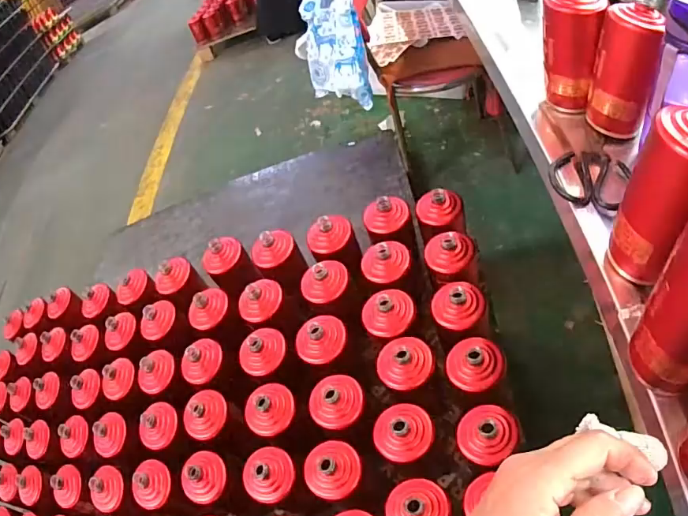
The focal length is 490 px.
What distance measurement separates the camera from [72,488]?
0.663 metres

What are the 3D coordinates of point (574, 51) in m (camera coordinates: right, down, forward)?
(0.278, -0.276, 0.535)

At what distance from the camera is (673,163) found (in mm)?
318

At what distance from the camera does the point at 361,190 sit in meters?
1.430

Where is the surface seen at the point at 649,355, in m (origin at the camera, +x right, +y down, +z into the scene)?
(0.241, 0.075, 0.326)

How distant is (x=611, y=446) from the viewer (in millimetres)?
196

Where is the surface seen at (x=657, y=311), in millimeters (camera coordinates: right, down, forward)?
(225, 36, 298)

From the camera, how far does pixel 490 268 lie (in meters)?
1.259

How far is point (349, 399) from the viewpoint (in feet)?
2.097

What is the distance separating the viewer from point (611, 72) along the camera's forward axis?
488 millimetres

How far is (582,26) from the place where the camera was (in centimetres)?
50.2

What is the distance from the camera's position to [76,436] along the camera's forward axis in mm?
701
